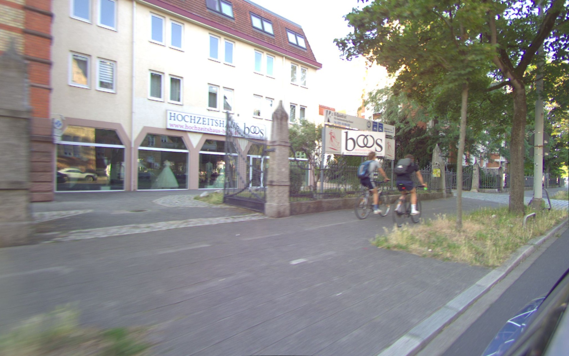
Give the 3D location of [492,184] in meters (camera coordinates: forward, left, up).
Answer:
(22.85, -16.42, -0.77)

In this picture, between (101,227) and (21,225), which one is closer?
(21,225)

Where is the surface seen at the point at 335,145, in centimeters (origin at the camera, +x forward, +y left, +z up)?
(1192, -221, 113)

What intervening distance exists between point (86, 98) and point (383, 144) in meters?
14.1

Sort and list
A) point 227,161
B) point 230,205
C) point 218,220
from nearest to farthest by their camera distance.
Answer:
point 218,220 → point 230,205 → point 227,161

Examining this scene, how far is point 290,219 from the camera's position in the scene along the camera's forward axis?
7.54 metres

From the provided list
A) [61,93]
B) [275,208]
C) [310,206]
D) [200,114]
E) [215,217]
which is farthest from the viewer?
[200,114]

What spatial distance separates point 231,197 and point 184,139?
9.03 meters

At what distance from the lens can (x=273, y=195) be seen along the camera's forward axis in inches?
319

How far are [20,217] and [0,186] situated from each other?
521 mm

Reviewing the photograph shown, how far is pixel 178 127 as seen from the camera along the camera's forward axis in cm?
1705

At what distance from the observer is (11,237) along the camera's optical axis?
444cm

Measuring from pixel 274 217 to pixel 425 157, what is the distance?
22813mm

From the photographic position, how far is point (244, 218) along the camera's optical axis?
730 cm

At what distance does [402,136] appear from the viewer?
27.3m

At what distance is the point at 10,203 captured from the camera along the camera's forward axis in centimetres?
446

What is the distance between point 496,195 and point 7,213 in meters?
22.5

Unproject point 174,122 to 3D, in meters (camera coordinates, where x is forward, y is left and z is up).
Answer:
(16.93, 6.09, 2.86)

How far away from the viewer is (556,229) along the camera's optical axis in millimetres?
7967

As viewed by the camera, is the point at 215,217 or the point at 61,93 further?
the point at 61,93

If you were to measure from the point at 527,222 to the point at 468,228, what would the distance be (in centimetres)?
280

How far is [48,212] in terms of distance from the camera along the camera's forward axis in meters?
7.50

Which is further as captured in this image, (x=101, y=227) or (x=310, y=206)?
(x=310, y=206)
